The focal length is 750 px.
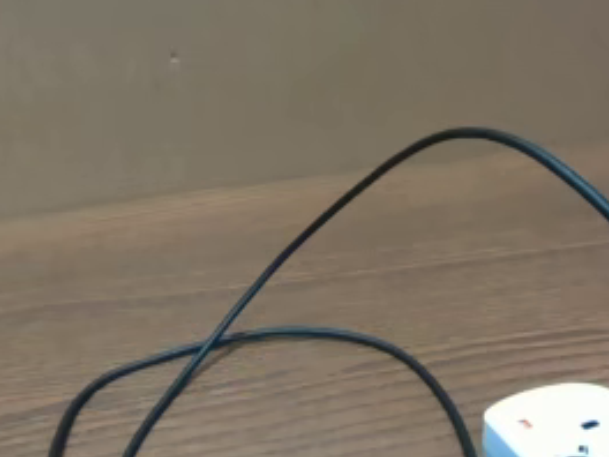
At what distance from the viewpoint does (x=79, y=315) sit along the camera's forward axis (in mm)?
466

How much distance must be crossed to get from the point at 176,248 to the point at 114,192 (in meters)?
0.12

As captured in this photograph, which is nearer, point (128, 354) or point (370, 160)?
point (128, 354)

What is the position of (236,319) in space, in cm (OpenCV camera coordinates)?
(-4.2, 5.5, 45.5)

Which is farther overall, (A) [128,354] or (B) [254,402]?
(A) [128,354]

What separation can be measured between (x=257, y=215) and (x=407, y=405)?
0.23 meters

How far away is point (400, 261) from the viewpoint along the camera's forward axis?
0.50m

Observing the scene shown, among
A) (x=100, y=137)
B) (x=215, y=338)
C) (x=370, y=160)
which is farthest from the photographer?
(x=370, y=160)

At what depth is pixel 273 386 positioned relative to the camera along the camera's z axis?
39.7 cm

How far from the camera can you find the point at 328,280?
1.602ft

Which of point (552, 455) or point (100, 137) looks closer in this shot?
point (552, 455)

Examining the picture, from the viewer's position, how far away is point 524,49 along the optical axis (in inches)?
24.81

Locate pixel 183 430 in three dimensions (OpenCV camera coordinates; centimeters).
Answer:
(-6.1, 10.0, 36.8)

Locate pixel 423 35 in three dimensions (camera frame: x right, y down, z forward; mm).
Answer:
(91, -152, 611)

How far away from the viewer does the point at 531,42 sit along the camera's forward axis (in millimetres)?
629

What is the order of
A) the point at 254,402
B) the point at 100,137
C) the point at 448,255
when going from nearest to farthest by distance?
the point at 254,402, the point at 448,255, the point at 100,137

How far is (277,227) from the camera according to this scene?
55.8cm

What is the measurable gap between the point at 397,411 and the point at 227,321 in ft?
0.36

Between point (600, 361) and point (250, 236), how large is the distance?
0.802 feet

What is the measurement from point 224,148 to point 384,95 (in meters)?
0.14

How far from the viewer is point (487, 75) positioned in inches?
24.96

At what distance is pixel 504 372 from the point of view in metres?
0.40

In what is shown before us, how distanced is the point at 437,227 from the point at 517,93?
0.17 metres
